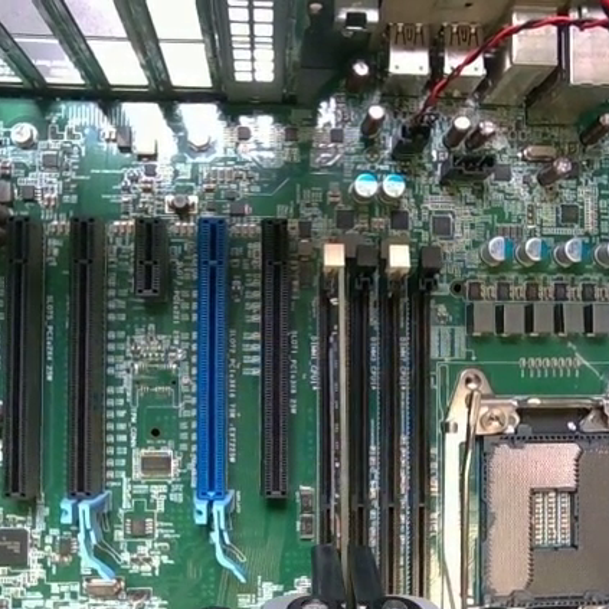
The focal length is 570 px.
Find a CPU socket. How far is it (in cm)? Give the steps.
Pixel: (550, 504)
Endpoints: (552, 435), (552, 605)
Apparent size = 605 - 435 = 170 px
Actual size ≈ 5.8 cm
Distance = focal length * actual size / apparent size = 570 * 5.8 / 170 = 19.4 cm
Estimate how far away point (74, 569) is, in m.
0.19
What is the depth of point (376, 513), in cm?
19.1
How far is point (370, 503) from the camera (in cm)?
19.1
